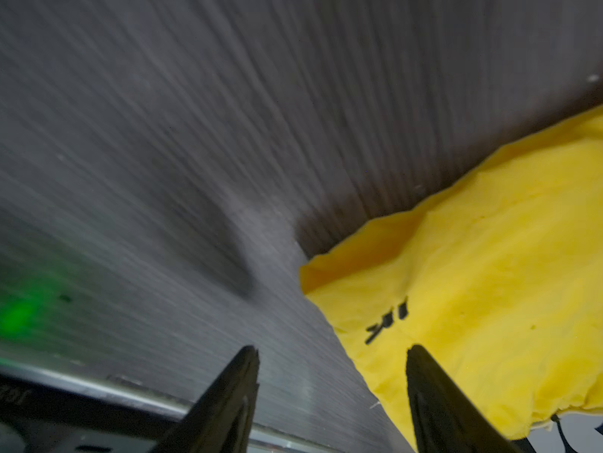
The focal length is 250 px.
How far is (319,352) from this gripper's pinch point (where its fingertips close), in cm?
5.1

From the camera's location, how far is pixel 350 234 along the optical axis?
9.6cm

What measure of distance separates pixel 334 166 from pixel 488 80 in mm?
52

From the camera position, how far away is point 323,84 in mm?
64

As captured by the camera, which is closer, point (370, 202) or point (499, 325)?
point (370, 202)

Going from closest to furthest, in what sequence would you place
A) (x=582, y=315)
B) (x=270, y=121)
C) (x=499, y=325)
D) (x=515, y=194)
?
1. (x=270, y=121)
2. (x=515, y=194)
3. (x=499, y=325)
4. (x=582, y=315)

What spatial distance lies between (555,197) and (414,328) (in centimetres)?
8.6

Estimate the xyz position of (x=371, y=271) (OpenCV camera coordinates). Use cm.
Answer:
(2.6, 1.5, 9.0)

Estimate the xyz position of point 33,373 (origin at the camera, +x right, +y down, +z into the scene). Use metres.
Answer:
(-0.099, 0.051, 0.108)

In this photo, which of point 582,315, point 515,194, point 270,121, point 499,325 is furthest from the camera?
point 582,315

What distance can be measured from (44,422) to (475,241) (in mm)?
188

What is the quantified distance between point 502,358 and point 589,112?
18.1cm

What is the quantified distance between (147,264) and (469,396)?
0.908ft

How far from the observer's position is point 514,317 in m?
0.142

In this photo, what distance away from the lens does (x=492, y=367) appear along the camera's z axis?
0.192 metres

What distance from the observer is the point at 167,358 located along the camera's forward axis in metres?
0.120

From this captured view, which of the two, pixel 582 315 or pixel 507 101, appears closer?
pixel 507 101

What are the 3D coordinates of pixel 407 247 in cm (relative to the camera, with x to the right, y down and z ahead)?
(3.9, 0.7, 9.0)

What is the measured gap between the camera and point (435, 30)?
60 millimetres

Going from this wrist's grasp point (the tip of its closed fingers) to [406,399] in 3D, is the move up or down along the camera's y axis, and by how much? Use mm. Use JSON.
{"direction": "down", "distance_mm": 66}

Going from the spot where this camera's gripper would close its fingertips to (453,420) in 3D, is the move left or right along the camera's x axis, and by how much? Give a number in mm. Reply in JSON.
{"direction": "right", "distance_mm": 27}

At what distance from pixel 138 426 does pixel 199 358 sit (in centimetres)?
5.4

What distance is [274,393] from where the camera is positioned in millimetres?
163

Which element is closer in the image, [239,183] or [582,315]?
[239,183]

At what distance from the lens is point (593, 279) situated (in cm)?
13.9

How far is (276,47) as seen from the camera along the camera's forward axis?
5.8 centimetres

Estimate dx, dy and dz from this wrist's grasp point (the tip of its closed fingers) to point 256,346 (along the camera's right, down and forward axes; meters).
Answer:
(-0.030, 0.006, 0.033)
